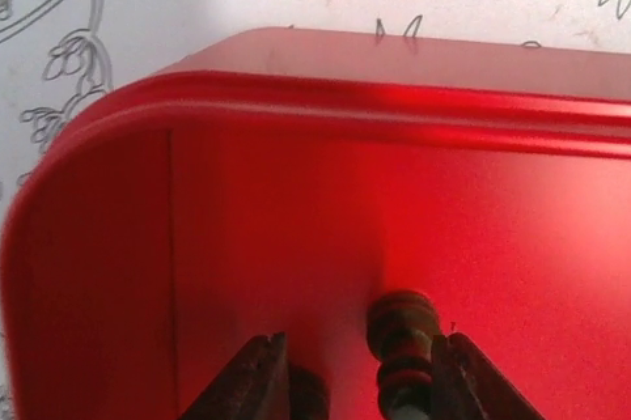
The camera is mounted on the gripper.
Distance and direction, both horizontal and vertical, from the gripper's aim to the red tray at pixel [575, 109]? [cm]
Right 2.0 centimetres and up 5.4 centimetres.
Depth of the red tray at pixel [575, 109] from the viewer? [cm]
5.2 centimetres.
